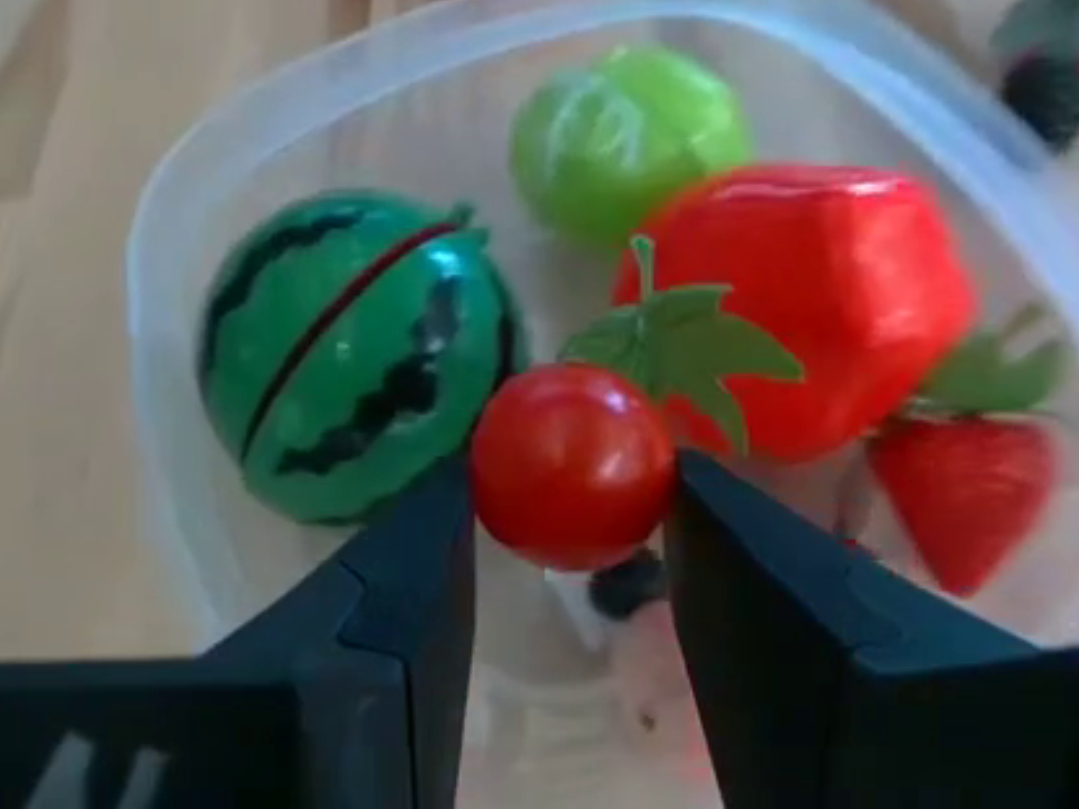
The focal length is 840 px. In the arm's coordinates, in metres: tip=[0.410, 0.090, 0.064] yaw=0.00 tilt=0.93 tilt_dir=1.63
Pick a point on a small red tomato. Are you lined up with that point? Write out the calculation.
Small red tomato: at (571, 460)
Where the gripper would land if lowered vertically: (583, 489)
Gap right in the picture ≈ -0.001 m
Gap up in the picture ≈ -0.004 m
Picture right, in the arm's axes = (cos(yaw), sin(yaw)) = (cos(0.00), sin(0.00)) = (1.000, 0.000)
Picture up, in the arm's axes = (-sin(yaw), cos(yaw)) = (0.000, 1.000)
Move = gap right × picture right + gap up × picture up = -0.001 × (1.000, 0.000) + (-0.004) × (0.000, 1.000) = (-0.001, -0.004) m
Goal = tip + move = (0.410, 0.090) + (-0.001, -0.004) = (0.409, 0.086) m
Distance to move = √((-0.001)² + (-0.004)²) = 0.004 m
Lined up (within 0.02 m)? 0.004 < 0.02, so yes
